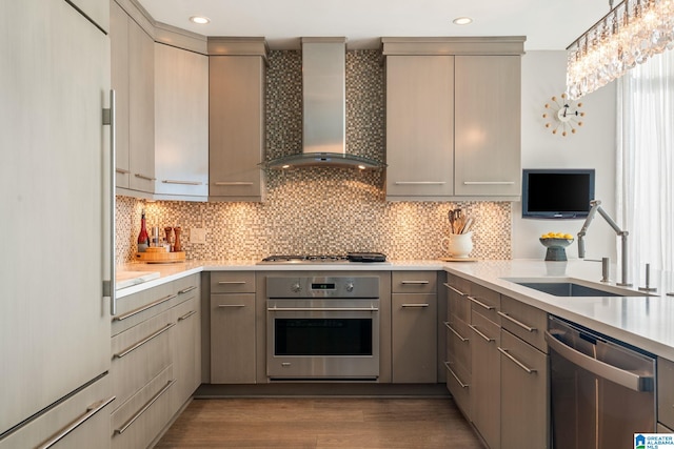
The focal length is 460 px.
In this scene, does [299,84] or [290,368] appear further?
[299,84]

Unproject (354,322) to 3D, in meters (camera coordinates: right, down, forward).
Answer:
(0.12, 0.66, 3.13)

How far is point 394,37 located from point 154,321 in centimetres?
252

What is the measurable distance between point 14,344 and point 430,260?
115 inches

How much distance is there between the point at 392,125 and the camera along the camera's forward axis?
3.40 metres

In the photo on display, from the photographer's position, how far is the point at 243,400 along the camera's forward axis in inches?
123

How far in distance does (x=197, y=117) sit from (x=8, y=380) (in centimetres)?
255

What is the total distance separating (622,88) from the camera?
3662 mm

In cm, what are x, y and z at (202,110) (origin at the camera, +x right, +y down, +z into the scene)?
(-97, -82, 336)

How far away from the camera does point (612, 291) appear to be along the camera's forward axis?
6.21 feet

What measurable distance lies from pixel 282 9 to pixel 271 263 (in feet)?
5.44

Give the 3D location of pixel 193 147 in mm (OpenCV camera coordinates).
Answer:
(-1024, -548, 3309)

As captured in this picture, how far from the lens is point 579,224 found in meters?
3.69

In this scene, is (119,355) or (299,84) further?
(299,84)

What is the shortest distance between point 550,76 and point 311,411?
10.1 feet

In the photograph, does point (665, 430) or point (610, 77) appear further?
point (610, 77)

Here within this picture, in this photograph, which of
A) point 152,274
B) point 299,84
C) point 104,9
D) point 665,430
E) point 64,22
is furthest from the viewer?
point 299,84

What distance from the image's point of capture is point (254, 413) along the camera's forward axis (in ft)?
9.49

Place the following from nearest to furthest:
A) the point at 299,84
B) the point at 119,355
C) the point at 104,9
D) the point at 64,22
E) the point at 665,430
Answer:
the point at 665,430 < the point at 64,22 < the point at 104,9 < the point at 119,355 < the point at 299,84

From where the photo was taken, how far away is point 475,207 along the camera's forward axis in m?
3.68

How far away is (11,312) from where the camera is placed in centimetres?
107

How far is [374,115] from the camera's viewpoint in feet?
12.0

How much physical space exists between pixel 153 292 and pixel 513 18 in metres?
2.80
